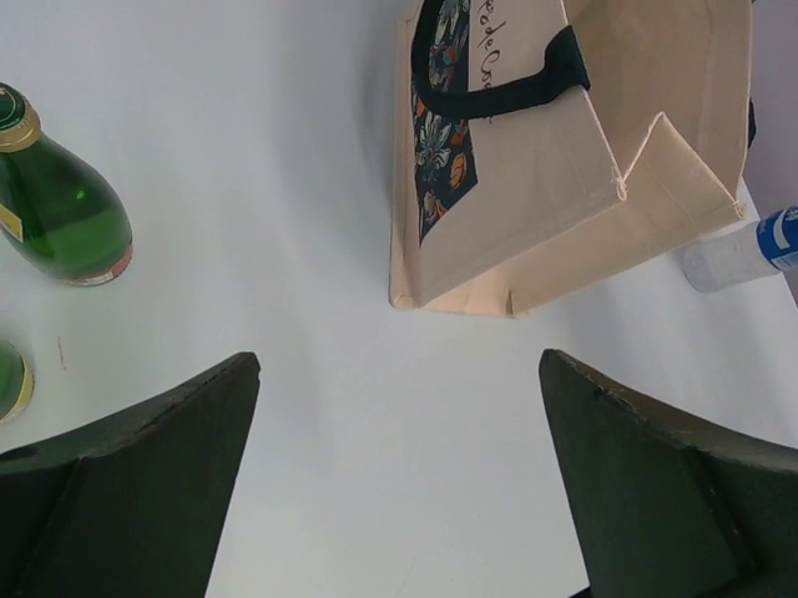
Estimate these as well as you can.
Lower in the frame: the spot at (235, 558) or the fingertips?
the spot at (235, 558)

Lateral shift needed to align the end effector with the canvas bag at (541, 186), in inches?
right 3.3 inches

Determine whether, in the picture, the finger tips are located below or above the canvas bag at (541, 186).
below

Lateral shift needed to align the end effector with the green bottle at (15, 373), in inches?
left 9.3 inches

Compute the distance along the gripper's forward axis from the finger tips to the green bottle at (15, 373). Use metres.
0.075 metres

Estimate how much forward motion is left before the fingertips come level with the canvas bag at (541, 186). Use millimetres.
150 millimetres

